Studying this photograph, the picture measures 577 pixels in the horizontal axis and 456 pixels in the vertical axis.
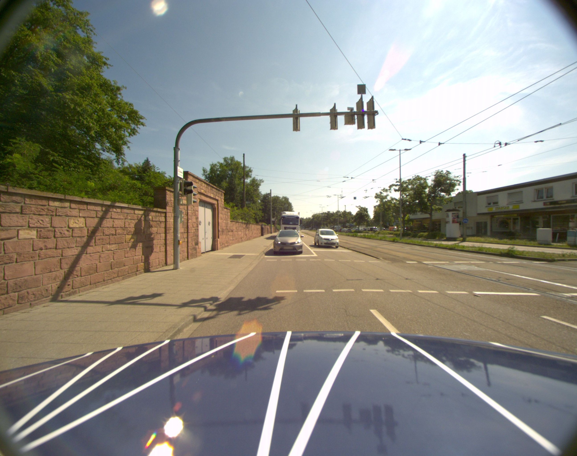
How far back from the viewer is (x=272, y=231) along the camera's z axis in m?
47.7

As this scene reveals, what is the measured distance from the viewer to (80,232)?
4.51 metres

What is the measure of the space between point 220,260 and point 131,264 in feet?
13.5

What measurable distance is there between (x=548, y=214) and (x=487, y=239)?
828 centimetres

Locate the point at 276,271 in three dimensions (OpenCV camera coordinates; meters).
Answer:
(-0.52, 1.58, 7.87)

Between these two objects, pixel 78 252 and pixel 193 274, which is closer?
pixel 78 252

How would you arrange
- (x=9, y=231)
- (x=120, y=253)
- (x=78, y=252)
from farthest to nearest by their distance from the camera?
1. (x=120, y=253)
2. (x=78, y=252)
3. (x=9, y=231)

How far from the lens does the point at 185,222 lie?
29.0 feet

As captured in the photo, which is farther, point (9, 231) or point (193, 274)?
point (193, 274)

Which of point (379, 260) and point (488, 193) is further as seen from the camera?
point (488, 193)

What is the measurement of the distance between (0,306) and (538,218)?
42782mm

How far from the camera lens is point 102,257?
5.04 metres

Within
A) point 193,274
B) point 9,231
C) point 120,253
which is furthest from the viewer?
point 193,274

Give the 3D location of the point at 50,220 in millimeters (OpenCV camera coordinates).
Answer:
(-4675, -181, 3964)

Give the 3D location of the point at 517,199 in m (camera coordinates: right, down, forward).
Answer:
(28.96, -3.85, 25.72)

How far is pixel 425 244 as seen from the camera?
1738cm

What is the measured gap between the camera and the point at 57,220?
4079mm

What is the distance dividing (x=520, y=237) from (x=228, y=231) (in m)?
33.7

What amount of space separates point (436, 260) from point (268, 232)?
116ft

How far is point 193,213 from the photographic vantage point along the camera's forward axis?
949 centimetres

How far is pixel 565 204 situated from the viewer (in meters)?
21.1

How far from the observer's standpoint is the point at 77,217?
14.6 feet

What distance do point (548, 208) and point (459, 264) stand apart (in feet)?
82.5
